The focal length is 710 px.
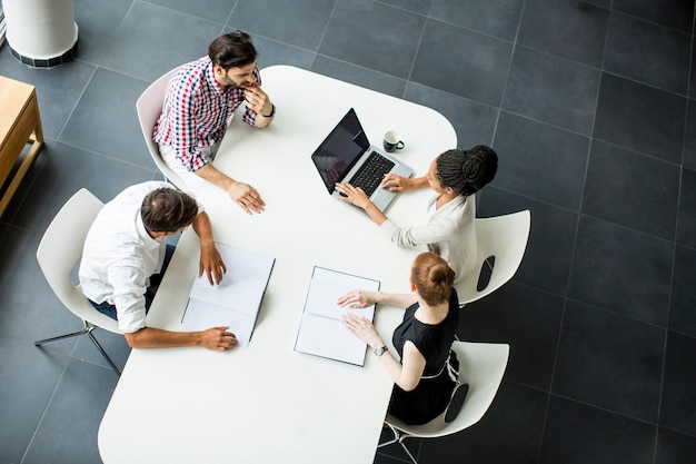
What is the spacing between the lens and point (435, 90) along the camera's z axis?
14.2 ft

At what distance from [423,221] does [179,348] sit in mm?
1090

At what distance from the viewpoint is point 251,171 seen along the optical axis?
2.91 m

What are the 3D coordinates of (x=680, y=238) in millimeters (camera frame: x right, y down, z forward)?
(1921, 38, 4109)

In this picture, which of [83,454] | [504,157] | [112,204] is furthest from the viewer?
[504,157]

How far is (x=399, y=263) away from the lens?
2795 mm

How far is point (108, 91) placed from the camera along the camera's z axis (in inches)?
157

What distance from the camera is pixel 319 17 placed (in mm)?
4418

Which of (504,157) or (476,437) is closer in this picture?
(476,437)

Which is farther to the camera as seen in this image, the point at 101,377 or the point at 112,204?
the point at 101,377

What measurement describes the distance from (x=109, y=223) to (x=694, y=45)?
4.07 metres

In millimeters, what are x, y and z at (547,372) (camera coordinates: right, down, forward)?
(1019, 715, 3637)

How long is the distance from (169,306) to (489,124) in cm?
244

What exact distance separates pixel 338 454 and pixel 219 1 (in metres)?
3.02

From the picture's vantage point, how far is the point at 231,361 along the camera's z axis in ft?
8.18

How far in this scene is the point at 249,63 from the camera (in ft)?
9.14

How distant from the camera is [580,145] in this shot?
4312 mm

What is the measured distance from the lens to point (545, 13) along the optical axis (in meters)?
4.72

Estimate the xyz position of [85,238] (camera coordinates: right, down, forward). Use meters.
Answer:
(-1.02, 0.03, 2.75)

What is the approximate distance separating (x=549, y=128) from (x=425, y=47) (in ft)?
3.01

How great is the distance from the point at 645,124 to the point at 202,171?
2936mm

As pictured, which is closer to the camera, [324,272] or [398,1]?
[324,272]

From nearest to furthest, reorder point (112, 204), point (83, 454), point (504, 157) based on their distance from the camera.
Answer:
1. point (112, 204)
2. point (83, 454)
3. point (504, 157)
